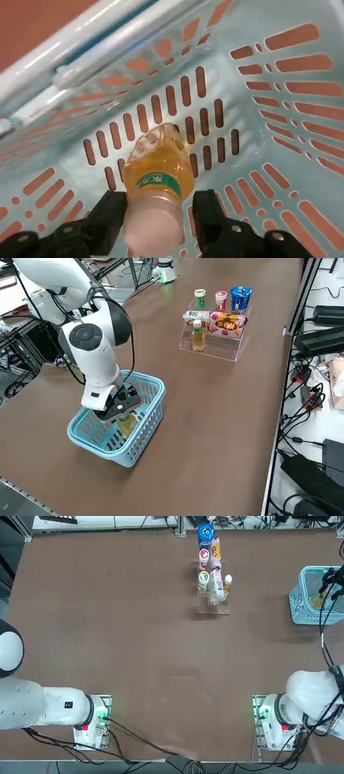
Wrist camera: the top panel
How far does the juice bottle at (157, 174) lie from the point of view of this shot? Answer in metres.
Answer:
Approximately 0.165 m
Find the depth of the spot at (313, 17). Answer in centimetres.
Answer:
Approximately 10.8 cm
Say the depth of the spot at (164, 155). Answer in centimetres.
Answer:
Approximately 18.8 cm
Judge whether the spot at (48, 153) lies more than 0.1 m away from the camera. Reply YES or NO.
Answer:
YES
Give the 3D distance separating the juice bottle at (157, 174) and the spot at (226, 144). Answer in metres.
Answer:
Approximately 0.149 m
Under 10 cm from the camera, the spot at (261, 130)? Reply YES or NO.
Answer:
NO
